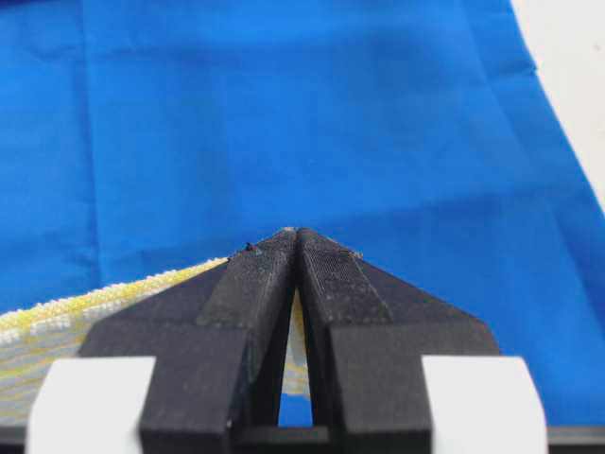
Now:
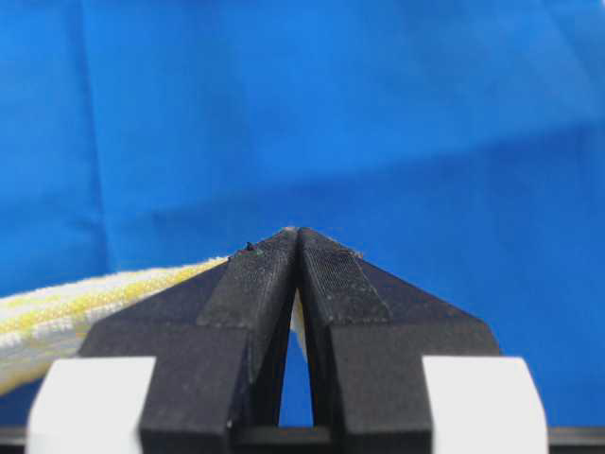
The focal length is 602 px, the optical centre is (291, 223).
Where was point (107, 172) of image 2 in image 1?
[101, 214]
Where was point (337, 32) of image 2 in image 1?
[307, 98]
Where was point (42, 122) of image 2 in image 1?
[45, 167]
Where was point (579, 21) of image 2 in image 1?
[515, 96]
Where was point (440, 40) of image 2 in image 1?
[395, 108]
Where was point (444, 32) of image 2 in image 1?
[400, 102]
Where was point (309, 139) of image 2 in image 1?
[279, 191]
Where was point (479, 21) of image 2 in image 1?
[430, 93]
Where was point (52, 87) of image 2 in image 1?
[55, 136]
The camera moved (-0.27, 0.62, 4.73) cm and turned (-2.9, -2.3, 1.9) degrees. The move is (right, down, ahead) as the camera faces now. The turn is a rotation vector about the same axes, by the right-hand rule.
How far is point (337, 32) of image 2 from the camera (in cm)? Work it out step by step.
Same point in image 1: (307, 98)
Lens distortion: small
Corrected for the turn = (307, 98) rotated by (2.9, 2.3, -1.9) degrees = (327, 65)
Disparity in y = 65 - 32 = 33 px
Pixels from centre = 65 - 223 = -158 px
Depth = (focal length * move down - pixels from centre * move ahead) / disparity = (602 * 0.62 - (-158) * 4.73) / 33 = (373.24 - (-747.34)) / 33 = 1120.58 / 33 = 34.0 cm
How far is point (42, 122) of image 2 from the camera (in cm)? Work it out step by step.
Same point in image 1: (45, 167)
Lens distortion: small
Corrected for the turn = (45, 167) rotated by (2.9, 2.3, -1.9) degrees = (69, 145)
Disparity in x = 69 - 42 = 27 px
Pixels from centre = 69 - 291 = -222 px
Depth = (focal length * move right - pixels from centre * move ahead) / disparity = (602 * (-0.27) - (-222) * 4.73) / 27 = (-162.54 - (-1050.06)) / 27 = 887.52 / 27 = 32.9 cm
